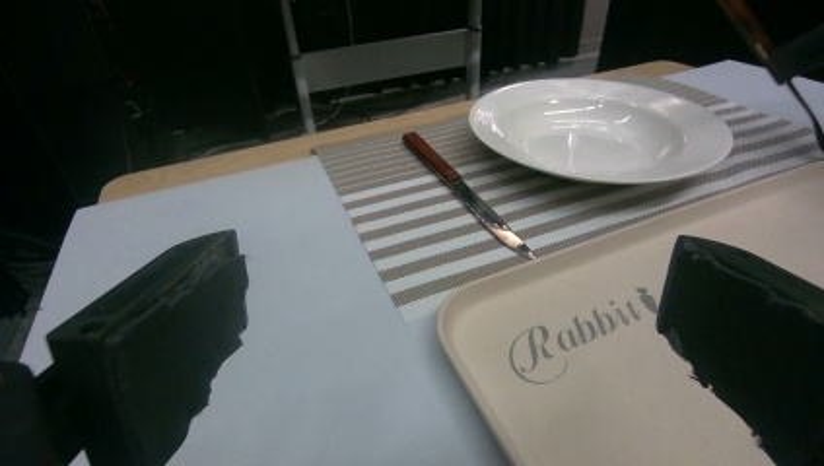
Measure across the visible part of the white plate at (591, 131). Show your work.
Real size ~ 20.6 cm
Opposite edges: (469, 118), (732, 144)
Size in the image = sqrt((732 - 469)**2 + (144 - 118)**2) = 264 px
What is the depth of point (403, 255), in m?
0.29
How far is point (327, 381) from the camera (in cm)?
21.7
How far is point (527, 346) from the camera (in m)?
0.22
